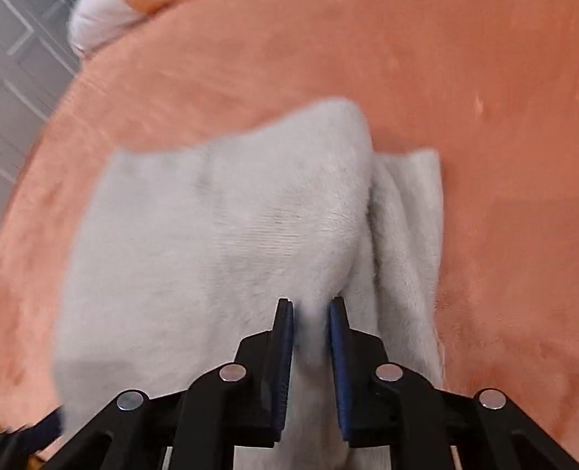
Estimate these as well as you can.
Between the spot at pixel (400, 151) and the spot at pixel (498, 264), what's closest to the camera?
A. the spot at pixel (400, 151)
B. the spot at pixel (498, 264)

B

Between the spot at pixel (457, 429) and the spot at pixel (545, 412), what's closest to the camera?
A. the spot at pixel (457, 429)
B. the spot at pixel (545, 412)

A

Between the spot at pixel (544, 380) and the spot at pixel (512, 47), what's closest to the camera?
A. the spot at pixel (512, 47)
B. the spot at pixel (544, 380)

B

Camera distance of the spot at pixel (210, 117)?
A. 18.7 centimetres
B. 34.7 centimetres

B

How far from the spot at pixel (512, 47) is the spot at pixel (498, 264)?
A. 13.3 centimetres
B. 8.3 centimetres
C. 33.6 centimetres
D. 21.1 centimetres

D

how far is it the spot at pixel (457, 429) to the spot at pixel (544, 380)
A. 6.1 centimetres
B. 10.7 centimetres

B

